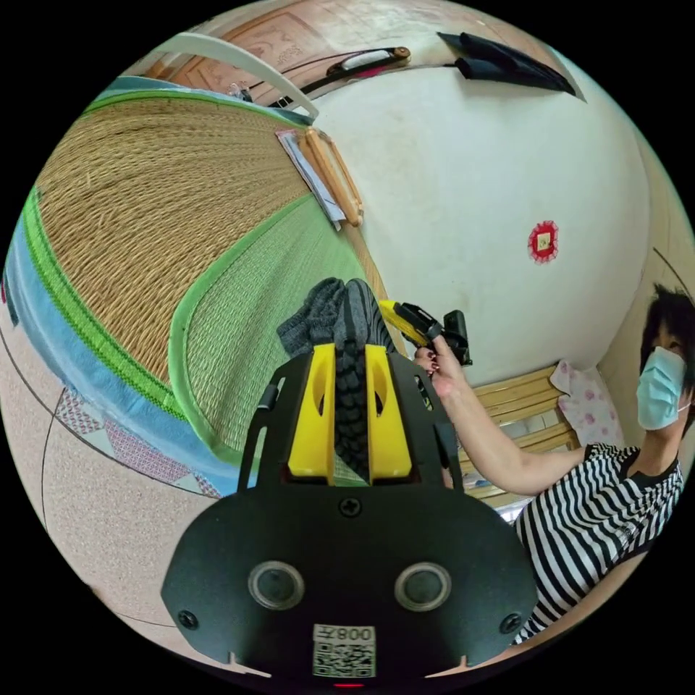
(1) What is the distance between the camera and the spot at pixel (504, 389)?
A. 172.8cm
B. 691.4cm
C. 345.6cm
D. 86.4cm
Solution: A. 172.8cm
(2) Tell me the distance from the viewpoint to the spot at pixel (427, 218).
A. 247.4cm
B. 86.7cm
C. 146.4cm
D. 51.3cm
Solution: B. 86.7cm
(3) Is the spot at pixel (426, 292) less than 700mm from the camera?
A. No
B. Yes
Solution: A. No
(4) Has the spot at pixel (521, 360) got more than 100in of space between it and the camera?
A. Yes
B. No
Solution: B. No
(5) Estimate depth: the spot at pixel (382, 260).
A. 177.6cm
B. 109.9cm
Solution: B. 109.9cm
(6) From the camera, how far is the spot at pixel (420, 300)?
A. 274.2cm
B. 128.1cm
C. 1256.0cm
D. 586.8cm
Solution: B. 128.1cm
